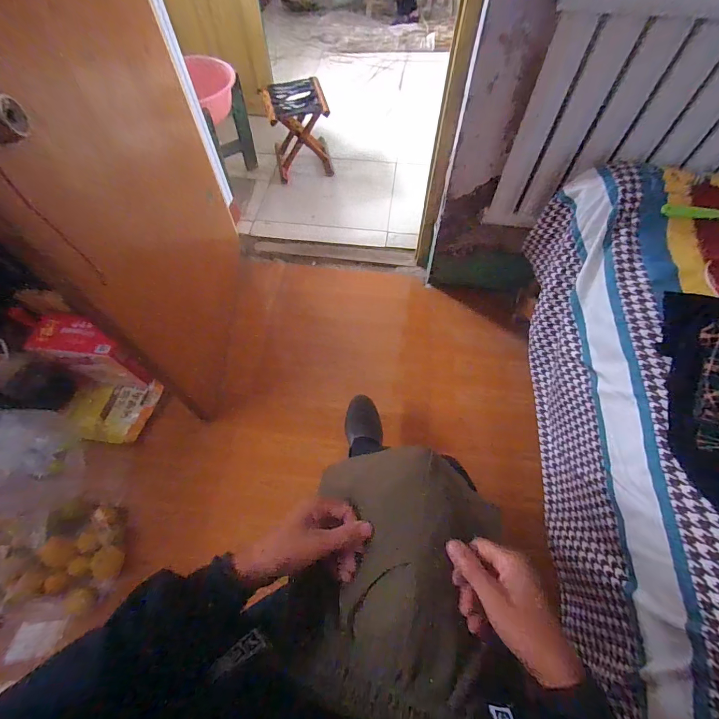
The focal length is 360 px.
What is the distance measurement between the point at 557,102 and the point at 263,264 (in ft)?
3.459

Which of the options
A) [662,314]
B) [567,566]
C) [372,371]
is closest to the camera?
[662,314]

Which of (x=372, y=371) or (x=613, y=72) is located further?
(x=372, y=371)

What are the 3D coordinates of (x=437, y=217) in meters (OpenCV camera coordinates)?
(0.260, -0.469, 1.191)

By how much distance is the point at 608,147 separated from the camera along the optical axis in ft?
2.747

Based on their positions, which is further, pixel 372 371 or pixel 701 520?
pixel 372 371

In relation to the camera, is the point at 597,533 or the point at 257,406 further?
the point at 257,406

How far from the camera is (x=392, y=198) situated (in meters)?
1.617

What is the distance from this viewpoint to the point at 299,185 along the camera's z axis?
1.661 metres

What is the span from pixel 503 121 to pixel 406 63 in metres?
1.679

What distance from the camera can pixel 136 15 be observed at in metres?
0.767

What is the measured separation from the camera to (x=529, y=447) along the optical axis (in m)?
1.135

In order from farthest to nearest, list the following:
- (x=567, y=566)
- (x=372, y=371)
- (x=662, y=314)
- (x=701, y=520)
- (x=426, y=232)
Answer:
(x=372, y=371), (x=426, y=232), (x=567, y=566), (x=662, y=314), (x=701, y=520)

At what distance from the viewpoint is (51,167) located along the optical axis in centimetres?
66.4

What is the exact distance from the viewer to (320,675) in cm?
35.7

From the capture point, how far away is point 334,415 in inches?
52.35

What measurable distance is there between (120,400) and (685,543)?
135.3 centimetres

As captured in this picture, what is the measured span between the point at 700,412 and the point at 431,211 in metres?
0.909

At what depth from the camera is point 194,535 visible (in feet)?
3.620

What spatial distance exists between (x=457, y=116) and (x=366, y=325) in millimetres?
769

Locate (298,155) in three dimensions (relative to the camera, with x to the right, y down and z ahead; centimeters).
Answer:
(-27.4, -92.1, 162.3)

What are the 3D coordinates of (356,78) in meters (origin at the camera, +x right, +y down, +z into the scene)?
(-0.019, -1.578, 2.022)

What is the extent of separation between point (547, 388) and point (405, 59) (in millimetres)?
2200
